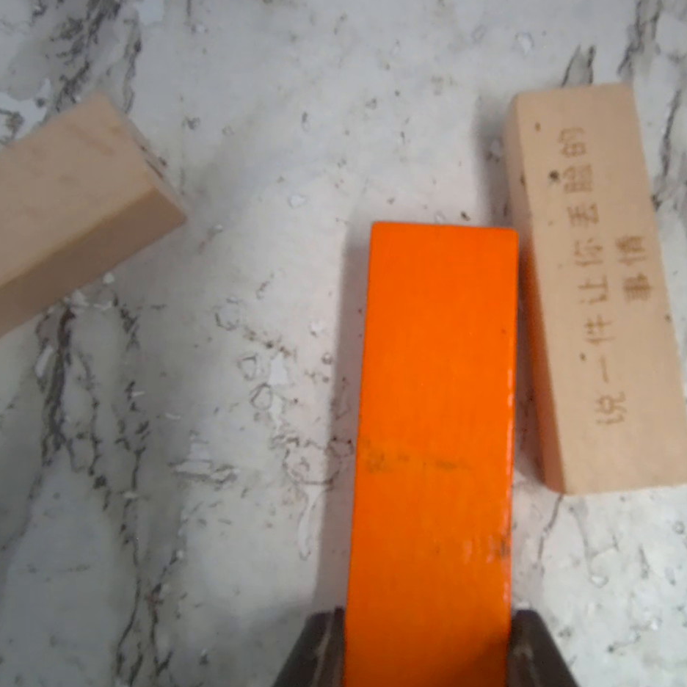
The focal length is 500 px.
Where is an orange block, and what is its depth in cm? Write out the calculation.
Position in the image: (432, 511)
Edges: (355, 488), (510, 495)
Span in pixels = sqrt((510 - 355)^2 + (495 - 488)^2) = 155 px
True span: about 2.7 cm
Depth = focal length * true span / span in pixels = 500 * 2.7 / 155 = 8.7 cm
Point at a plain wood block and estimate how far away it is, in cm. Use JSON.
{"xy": [26, 226], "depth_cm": 9.7}
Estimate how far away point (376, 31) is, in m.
0.119
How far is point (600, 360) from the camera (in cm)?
9.2
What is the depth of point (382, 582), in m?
0.085
